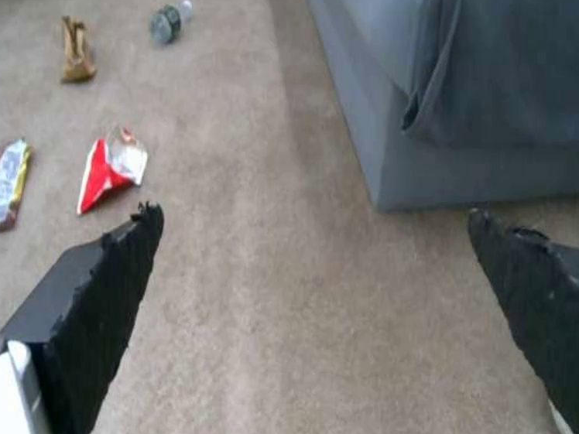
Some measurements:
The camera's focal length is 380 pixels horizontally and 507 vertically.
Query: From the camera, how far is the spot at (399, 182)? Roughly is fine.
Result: It's 578 millimetres away.
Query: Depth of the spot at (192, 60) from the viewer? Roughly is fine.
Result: It's roughly 974 millimetres from the lens.
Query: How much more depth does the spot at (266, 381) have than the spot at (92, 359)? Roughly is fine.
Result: Roughly 375 millimetres farther from the camera.
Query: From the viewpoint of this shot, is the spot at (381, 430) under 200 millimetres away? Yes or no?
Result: no
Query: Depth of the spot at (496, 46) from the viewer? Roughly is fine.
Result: It's 413 millimetres away.
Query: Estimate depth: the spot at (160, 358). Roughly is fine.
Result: Around 472 millimetres.
